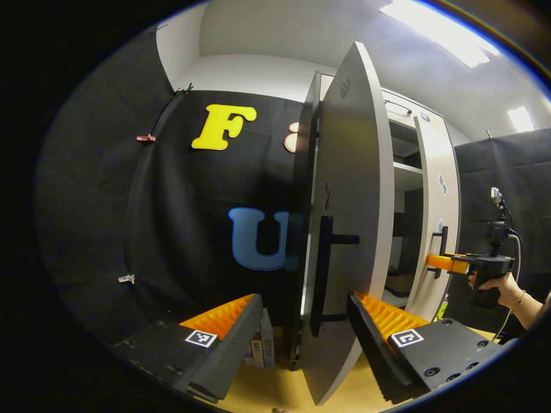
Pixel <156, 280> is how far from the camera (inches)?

23.6 in from the camera.

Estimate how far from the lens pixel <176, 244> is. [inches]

The depth is 25.5 in.

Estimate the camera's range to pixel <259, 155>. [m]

Looks like 0.775 m.

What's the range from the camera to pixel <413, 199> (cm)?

Looks like 59.2 cm.

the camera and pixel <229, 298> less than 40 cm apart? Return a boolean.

false

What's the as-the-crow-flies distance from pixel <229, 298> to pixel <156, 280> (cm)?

Looks like 33.8 cm.

